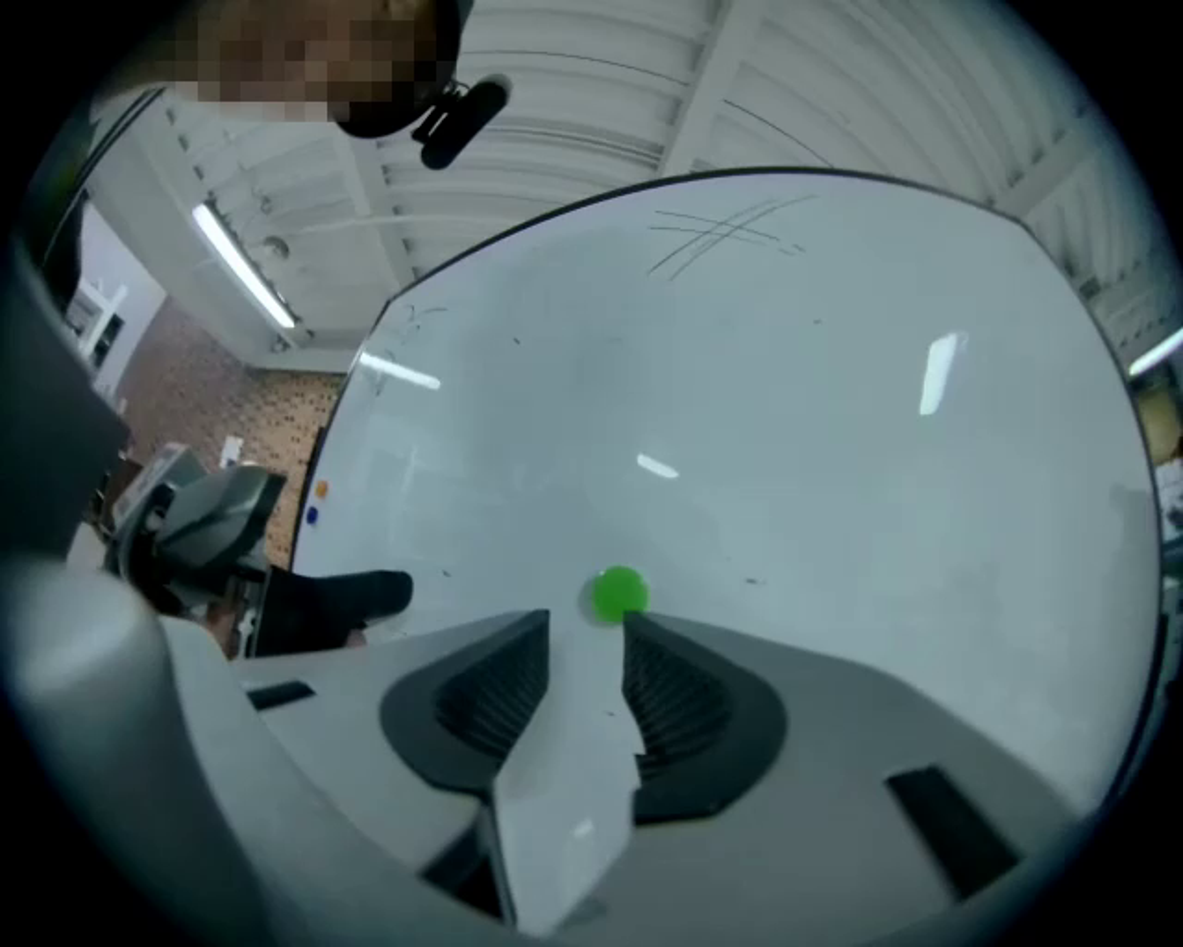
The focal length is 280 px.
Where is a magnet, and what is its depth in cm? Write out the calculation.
Location: (618, 592)
Endpoints: (592, 606), (642, 581)
Apparent size = √((642 − 592)² + (606 − 581)²) = 56 px
Physical size ≈ 3.1 cm
Distance from the camera = focal length × physical size / apparent size = 280 × 3.1 / 56 = 15.5 cm
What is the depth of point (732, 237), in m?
0.200
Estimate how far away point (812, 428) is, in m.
0.138
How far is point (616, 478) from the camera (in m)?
0.172
